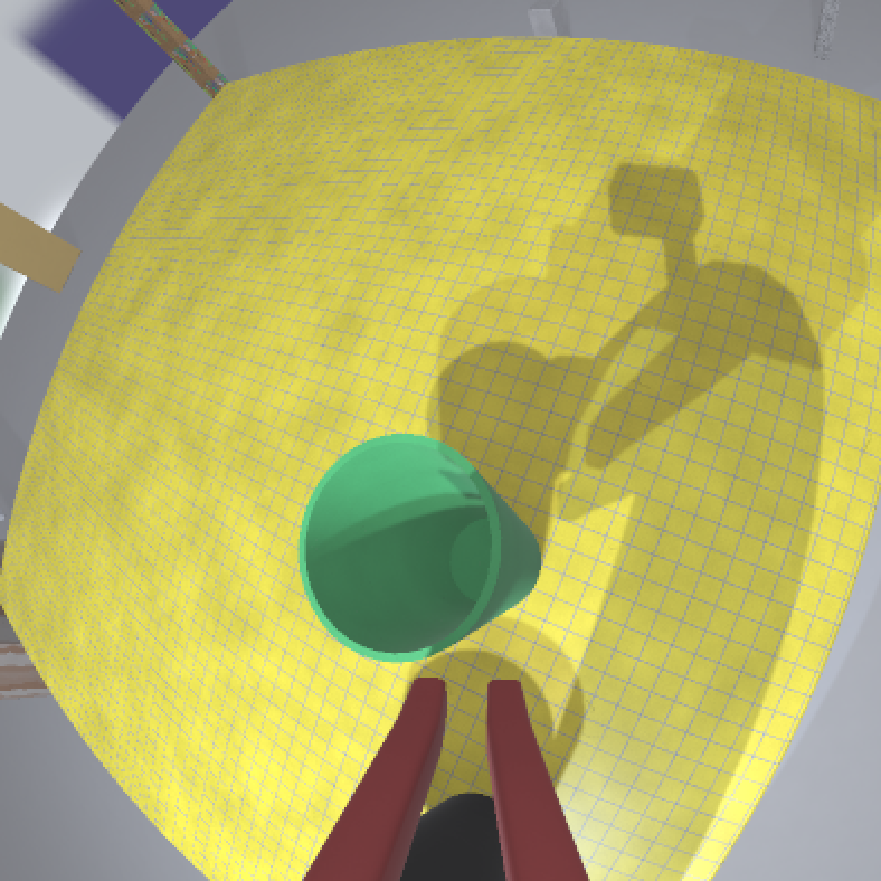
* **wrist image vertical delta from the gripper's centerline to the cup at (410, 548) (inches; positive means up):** 0.6
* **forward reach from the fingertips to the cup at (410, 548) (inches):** 3.7
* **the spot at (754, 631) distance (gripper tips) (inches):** 6.1
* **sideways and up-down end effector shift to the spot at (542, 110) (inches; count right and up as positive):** 1.6, 12.0
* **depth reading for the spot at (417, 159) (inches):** 13.2
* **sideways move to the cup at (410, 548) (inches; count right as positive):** -1.3
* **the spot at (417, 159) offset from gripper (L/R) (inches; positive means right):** -2.2
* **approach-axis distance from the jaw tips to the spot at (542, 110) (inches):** 9.7
